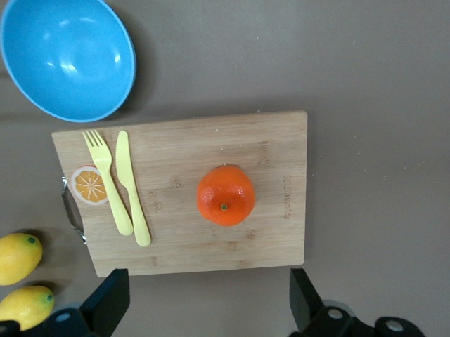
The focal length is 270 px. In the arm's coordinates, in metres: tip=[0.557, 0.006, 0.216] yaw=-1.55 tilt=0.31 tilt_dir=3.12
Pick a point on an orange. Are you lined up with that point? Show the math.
Orange: at (226, 192)
Going straight down, the gripper lands at: (220, 156)
Gap right in the image ≈ 0.007 m
Gap up in the image ≈ -0.027 m
Image right, in the arm's axes = (cos(yaw), sin(yaw)) = (cos(-1.55), sin(-1.55)) = (0.021, -1.000)
Image up, in the arm's axes = (-sin(yaw), cos(yaw)) = (1.000, 0.021)
Move = gap right × image right + gap up × image up = 0.007 × (0.021, -1.000) + (-0.027) × (1.000, 0.021) = (-0.027, -0.008) m
Target = tip + move = (0.557, 0.006) + (-0.027, -0.008) = (0.530, -0.002) m
Distance to move = √((-0.027)² + (-0.008)²) = 0.028 m
Lined up (within 0.02 m)? 0.028 ≥ 0.02, so no
